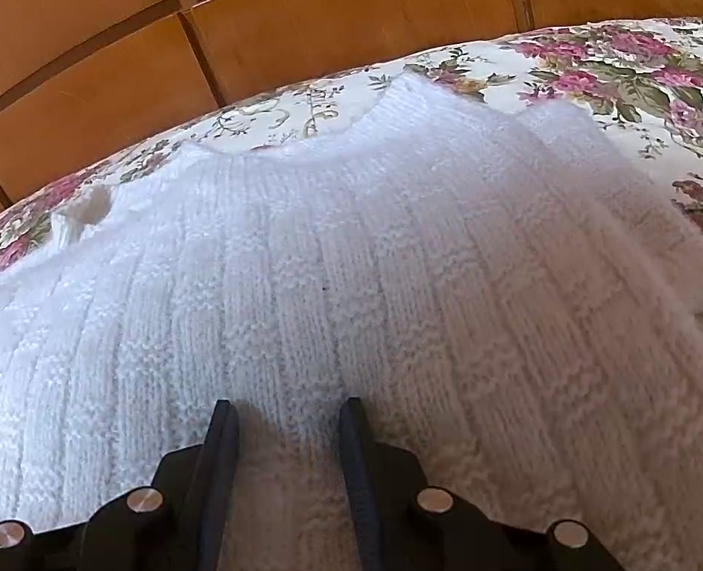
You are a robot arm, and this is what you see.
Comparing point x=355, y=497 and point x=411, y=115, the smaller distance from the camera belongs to point x=355, y=497.
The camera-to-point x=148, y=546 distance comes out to 0.06 meters.
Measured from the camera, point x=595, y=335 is 0.11 meters away.
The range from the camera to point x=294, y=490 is 0.10 meters.
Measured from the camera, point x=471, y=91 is 0.30 meters away.
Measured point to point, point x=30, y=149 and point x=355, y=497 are 0.67 meters apart.
